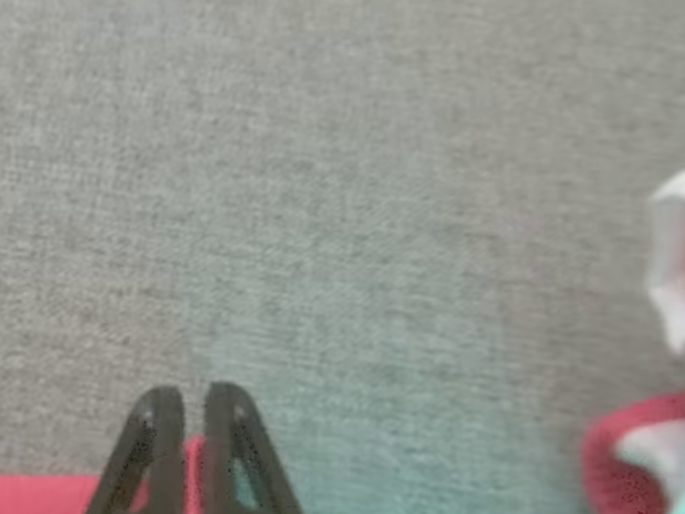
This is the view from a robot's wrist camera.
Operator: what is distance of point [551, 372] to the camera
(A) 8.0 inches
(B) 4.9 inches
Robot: B
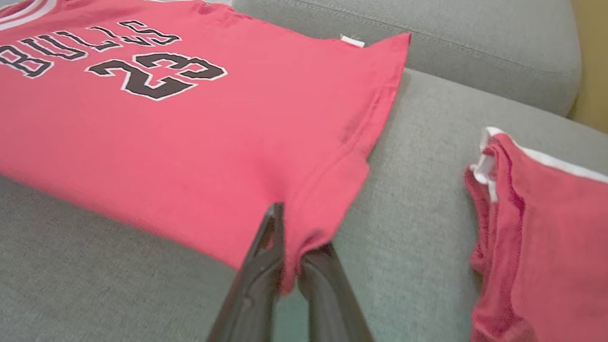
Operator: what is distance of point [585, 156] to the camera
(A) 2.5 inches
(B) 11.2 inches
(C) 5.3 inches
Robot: B
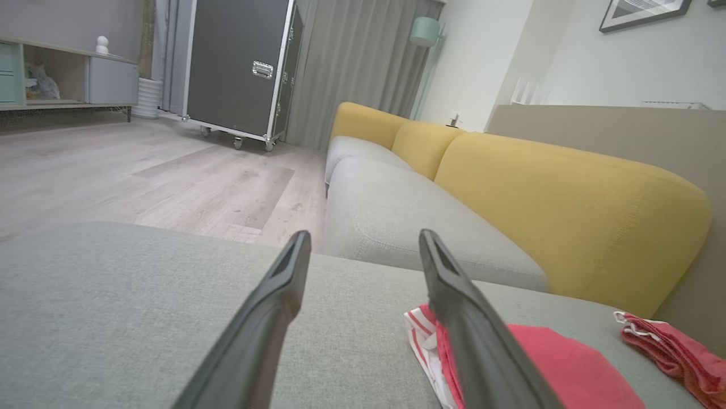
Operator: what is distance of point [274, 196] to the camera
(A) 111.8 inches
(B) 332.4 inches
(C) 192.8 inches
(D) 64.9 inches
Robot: D
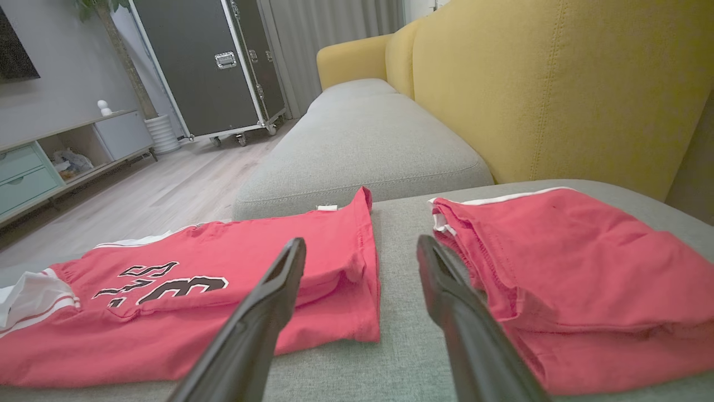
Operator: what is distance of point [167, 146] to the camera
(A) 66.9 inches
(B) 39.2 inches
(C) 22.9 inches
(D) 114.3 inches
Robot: D
